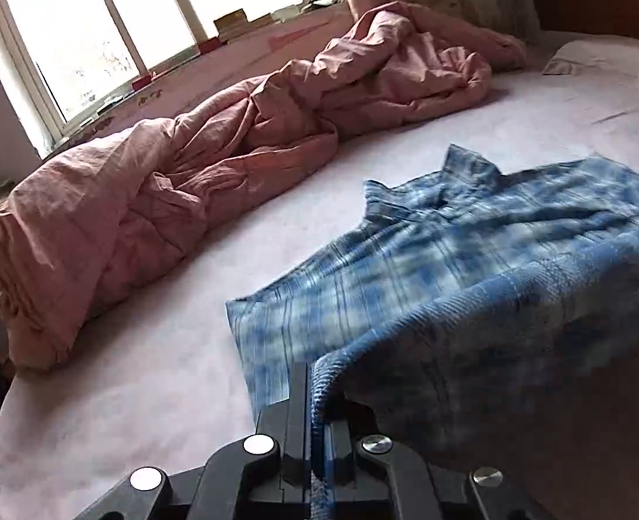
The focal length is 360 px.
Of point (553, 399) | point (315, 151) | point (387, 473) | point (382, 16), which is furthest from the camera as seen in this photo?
point (382, 16)

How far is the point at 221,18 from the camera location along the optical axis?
1.11 m

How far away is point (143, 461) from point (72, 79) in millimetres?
1606

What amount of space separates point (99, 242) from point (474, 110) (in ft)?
2.61

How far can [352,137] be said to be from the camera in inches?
31.54

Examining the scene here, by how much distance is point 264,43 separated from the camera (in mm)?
1154

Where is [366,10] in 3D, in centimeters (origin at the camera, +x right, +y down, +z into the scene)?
(17.3, -88.5, 104.8)

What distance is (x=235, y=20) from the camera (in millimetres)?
1115

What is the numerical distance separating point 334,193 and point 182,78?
94.8 centimetres

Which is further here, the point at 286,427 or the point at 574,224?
the point at 574,224

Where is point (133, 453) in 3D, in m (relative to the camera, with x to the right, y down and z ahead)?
(-0.186, 0.191, 0.288)

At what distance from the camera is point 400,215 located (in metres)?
0.43

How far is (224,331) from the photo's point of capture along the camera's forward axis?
406 mm

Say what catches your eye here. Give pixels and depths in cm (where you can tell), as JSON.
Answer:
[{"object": "blue plaid shirt", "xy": [515, 264]}, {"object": "pink bed", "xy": [134, 393], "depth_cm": 36.2}, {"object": "crumpled pink duvet", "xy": [216, 158], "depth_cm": 68.2}]

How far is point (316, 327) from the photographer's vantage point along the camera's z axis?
0.32 m

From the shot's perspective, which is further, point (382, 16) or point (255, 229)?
point (382, 16)

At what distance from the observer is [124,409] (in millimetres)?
344

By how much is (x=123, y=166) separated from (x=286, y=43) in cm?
93.6
